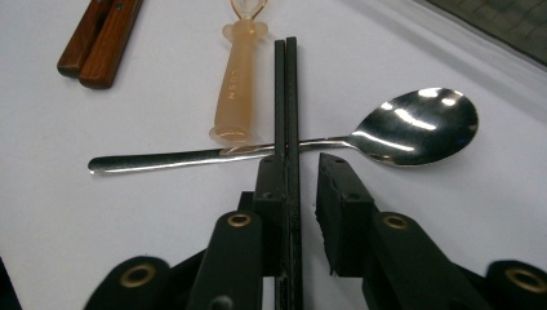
Estimate the camera's range to the surface at (x=212, y=21). (in meters) Answer in JSON.
Answer: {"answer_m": 0.183}
How far from the camera would you say the surface at (x=130, y=225) is in meters? Answer in JSON.
Answer: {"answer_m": 0.130}
Give me the range from the camera to the surface at (x=399, y=149). (in meters) Answer in JSON.
Answer: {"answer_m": 0.127}
Of the two, the surface at (x=218, y=178) and the surface at (x=114, y=278), which is closest to the camera? Answer in JSON.
Answer: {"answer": "surface at (x=114, y=278)"}
quick q: the surface at (x=483, y=230) under 0.055 meters from the cam? Answer in JSON.
Answer: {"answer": false}
What's the range from the camera to the surface at (x=231, y=153) in meters? Answer in JSON.
Answer: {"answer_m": 0.141}
